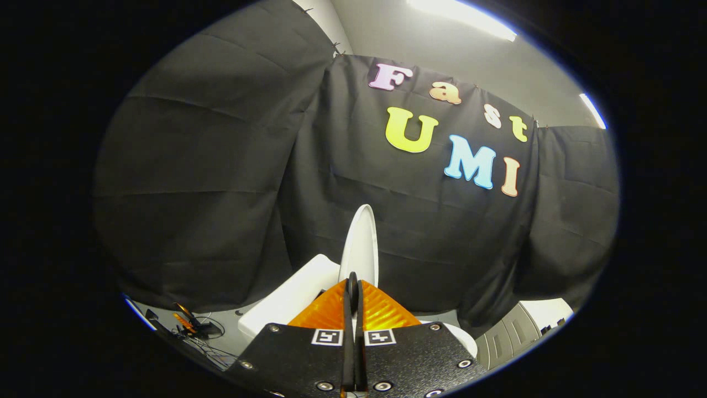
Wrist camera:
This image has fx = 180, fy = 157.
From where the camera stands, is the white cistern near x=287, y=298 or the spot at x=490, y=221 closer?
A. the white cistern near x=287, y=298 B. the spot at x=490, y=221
A
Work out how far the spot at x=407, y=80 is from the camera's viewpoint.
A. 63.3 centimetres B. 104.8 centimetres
B
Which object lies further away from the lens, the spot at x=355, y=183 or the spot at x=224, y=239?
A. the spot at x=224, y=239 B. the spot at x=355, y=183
B
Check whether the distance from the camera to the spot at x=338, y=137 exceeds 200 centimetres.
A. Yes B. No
B
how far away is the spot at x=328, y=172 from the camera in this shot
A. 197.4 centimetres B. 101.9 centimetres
B
